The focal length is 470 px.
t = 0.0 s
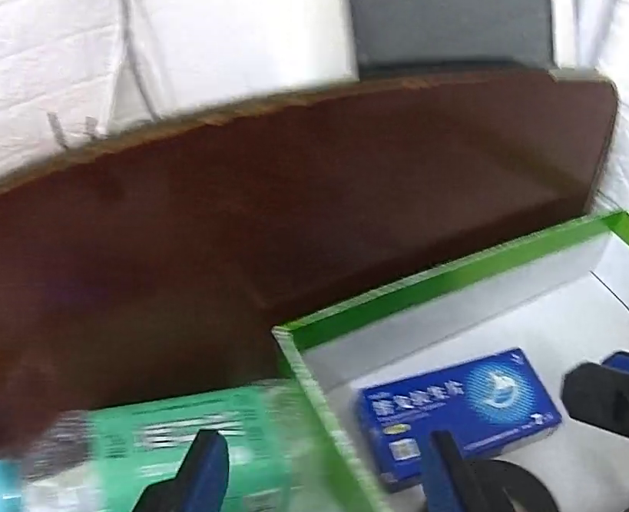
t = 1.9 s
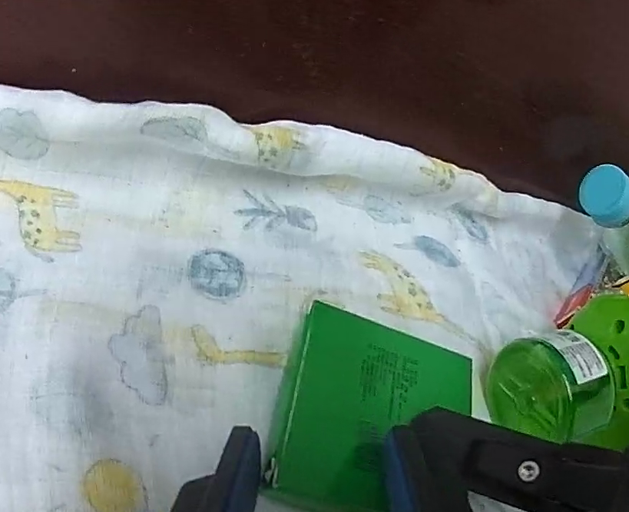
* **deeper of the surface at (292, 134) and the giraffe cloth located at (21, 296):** the surface at (292, 134)
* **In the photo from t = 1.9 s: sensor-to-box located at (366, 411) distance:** 12.3 cm
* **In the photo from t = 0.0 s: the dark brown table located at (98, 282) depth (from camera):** 15.2 cm
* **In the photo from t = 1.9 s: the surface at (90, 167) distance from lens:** 14.9 cm
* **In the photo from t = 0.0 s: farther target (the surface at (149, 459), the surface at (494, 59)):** the surface at (494, 59)
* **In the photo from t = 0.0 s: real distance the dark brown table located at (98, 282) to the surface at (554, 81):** 22.6 cm
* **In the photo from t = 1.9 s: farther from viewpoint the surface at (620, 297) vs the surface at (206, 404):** the surface at (620, 297)
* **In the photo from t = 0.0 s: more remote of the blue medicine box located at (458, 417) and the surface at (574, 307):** the surface at (574, 307)
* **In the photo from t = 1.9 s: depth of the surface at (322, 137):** 17.6 cm
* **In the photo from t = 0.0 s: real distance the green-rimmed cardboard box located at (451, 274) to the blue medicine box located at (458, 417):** 7.4 cm
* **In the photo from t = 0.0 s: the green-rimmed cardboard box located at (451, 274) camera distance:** 23.8 cm
